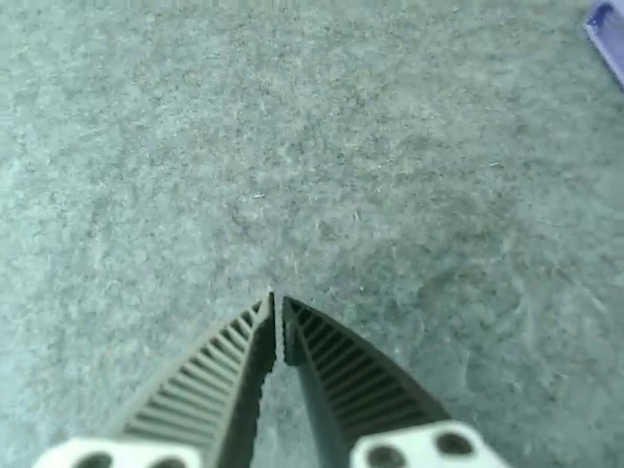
**Question:** Tell me how far into the scene the pouch @ <605, 29> sits, measured from the camera. Use centimetres.
**Answer:** 17.7 centimeters

**Question:** Depth reading at the surface at <200, 432> (centimetres)?
**Answer:** 8.0 centimeters

**Question:** The surface at <573, 186> is how far from the camera (centimetres)?
**Answer:** 16.1 centimeters

**Question:** Order the surface at <386, 439> and the surface at <76, 303> by distance to the camera: which is closest?
**Answer:** the surface at <386, 439>

**Question:** Straight-line distance, the pouch @ <605, 29> to the surface at <200, 432> (centimetres)?
**Answer:** 20.6 centimeters

